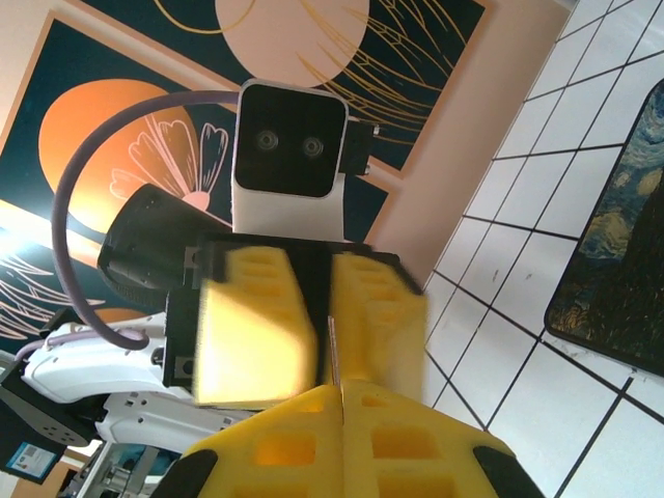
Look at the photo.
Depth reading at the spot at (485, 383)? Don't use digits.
forty-two centimetres
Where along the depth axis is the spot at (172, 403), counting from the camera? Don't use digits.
forty-two centimetres
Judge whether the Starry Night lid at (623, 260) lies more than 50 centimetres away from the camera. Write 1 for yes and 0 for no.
0
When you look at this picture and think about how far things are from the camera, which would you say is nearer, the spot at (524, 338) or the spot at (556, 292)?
the spot at (556, 292)
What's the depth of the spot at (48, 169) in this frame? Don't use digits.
sixty-nine centimetres
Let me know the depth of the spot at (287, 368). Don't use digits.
ten centimetres
